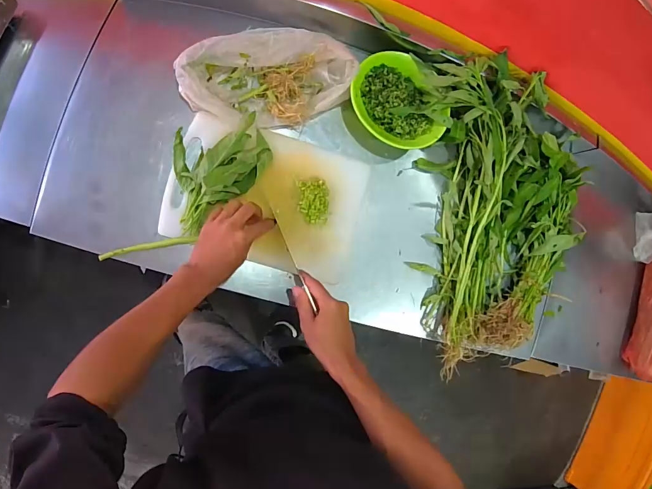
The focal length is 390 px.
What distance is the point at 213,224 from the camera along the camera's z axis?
1.692ft

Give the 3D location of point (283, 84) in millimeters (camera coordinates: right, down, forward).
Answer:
(-66, -259, 584)

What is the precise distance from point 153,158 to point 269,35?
274 mm

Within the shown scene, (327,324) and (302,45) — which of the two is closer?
(327,324)

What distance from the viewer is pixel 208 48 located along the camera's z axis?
1.781 feet

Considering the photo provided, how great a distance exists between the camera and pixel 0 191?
0.495m

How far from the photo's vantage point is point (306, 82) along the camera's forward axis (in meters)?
0.603

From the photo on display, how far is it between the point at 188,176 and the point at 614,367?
3.739 feet

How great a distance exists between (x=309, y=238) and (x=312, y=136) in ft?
0.551

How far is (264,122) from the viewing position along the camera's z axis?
22.93 inches

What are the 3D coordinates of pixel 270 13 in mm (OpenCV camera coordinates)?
(-90, -405, 582)

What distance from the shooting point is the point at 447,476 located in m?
0.366

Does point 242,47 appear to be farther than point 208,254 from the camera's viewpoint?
Yes

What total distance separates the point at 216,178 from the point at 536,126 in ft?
2.209

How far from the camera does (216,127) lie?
57.3cm

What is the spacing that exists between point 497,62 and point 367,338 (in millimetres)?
1172

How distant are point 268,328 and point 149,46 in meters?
1.040

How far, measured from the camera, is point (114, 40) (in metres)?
0.546

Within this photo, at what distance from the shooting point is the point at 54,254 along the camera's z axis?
1072 mm

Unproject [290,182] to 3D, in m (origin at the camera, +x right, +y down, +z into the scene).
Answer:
(-0.055, -0.097, 0.597)
